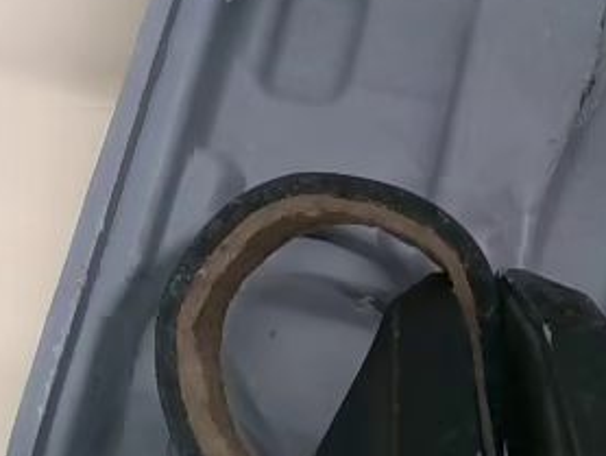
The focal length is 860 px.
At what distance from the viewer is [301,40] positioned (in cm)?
12.5

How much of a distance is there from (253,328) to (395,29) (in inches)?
1.86

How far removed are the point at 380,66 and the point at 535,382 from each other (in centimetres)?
6.2

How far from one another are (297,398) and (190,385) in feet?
0.064

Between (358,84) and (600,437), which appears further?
(358,84)

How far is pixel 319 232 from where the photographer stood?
116 millimetres

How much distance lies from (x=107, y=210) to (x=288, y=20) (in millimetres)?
39

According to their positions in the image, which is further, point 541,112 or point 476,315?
point 541,112

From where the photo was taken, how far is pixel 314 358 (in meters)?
0.113

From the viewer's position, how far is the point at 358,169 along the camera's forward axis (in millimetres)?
120

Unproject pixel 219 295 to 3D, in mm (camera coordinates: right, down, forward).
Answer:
(-9, 8, 100)

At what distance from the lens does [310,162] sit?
121 mm

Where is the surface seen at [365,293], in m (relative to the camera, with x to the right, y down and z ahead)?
(0.009, 0.009, 0.115)

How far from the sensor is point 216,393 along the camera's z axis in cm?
10.0

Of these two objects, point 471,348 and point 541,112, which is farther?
point 541,112

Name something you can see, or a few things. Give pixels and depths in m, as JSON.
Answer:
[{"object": "tape roll", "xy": [190, 365], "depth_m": 0.097}]

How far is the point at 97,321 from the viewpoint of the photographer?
110mm

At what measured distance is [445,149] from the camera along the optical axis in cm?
11.7
